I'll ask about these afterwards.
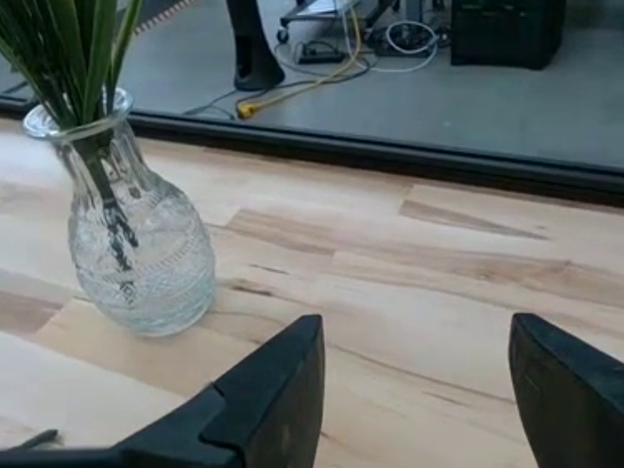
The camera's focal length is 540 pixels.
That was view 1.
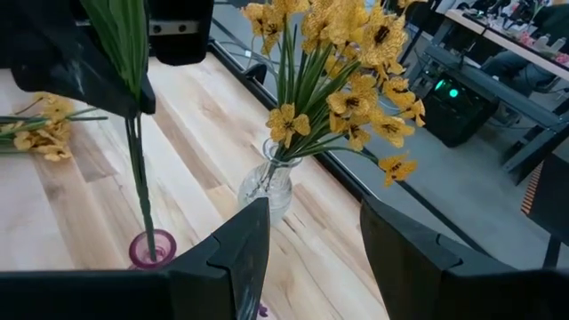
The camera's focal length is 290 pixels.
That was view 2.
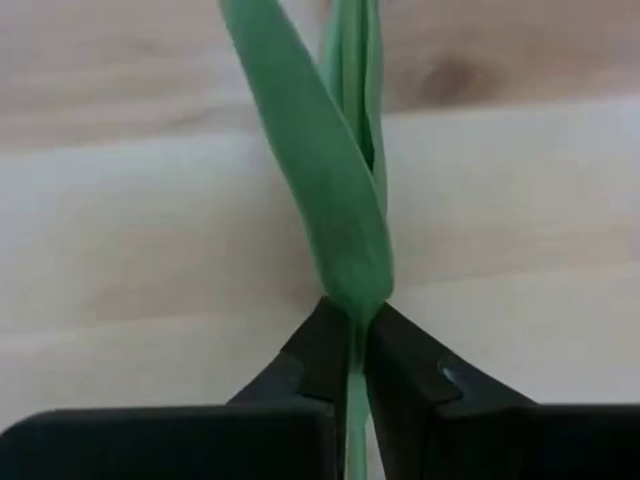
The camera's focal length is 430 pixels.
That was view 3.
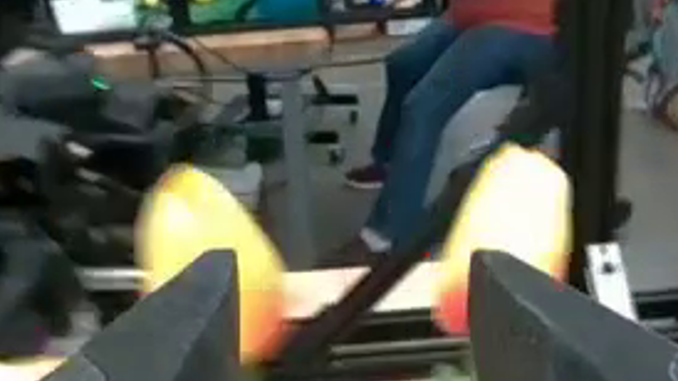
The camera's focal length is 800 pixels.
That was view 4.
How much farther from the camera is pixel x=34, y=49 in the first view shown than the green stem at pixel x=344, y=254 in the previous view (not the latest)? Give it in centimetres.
12.8
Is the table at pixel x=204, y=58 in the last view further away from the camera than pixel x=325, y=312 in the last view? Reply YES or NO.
YES
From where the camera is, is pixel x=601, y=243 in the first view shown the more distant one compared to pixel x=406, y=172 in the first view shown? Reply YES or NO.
NO
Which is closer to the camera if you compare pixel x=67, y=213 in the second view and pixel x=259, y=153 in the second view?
pixel x=67, y=213 in the second view
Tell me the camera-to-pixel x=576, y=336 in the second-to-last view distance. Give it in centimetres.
12.1
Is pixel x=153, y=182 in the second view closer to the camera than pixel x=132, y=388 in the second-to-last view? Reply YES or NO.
NO
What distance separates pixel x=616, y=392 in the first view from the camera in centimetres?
6.7
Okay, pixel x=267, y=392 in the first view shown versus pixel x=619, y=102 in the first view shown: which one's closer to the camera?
pixel x=267, y=392 in the first view shown
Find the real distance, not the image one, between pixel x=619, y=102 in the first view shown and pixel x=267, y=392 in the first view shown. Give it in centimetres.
261.5
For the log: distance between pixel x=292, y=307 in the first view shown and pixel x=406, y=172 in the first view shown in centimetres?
15.7
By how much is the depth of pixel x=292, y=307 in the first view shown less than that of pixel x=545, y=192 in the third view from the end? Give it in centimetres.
225.6
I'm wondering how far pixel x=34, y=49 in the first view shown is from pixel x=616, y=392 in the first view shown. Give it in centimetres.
24.3
